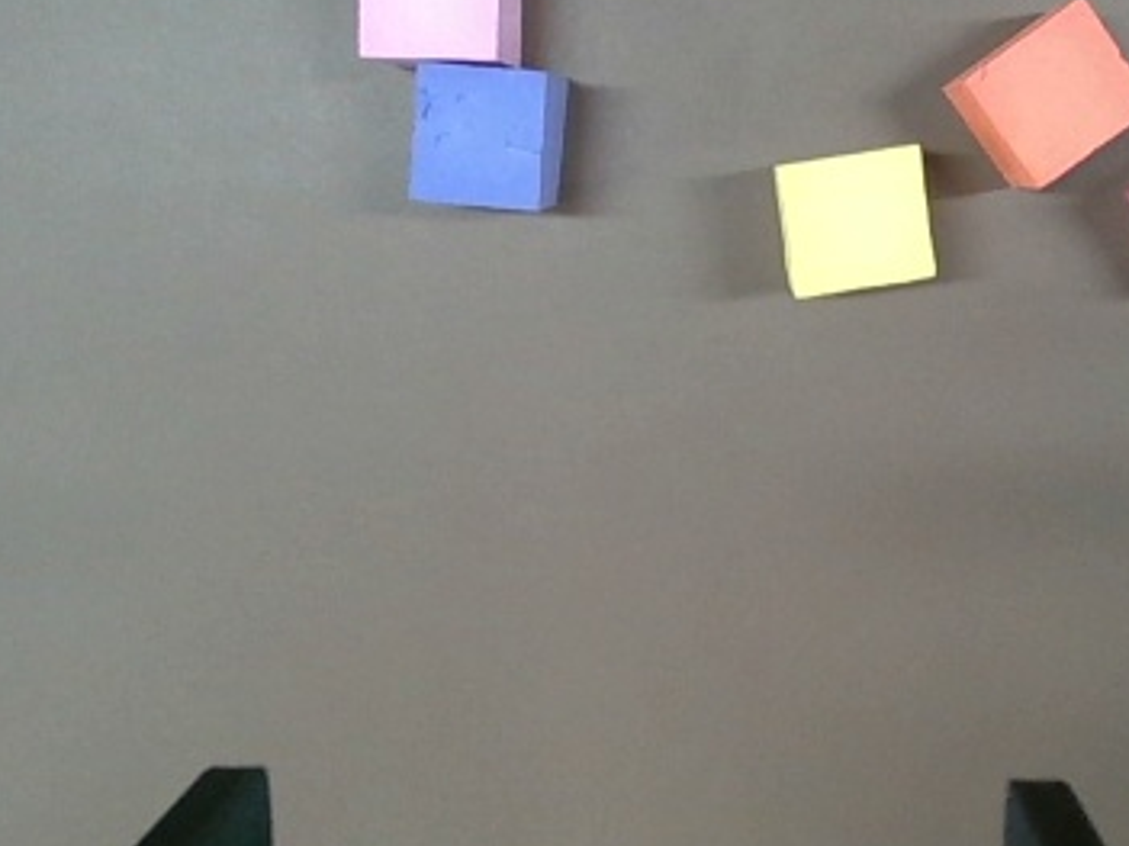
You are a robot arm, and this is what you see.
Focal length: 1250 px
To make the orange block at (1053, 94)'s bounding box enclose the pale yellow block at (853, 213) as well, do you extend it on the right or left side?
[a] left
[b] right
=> a
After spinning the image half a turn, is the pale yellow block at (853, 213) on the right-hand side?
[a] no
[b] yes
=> a
